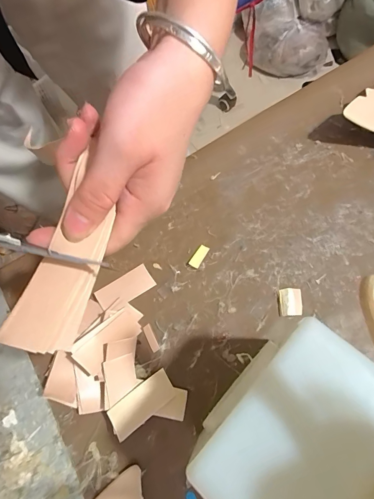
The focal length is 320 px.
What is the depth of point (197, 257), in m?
0.296
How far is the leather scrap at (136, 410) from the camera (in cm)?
24.9
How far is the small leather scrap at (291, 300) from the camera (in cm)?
27.7
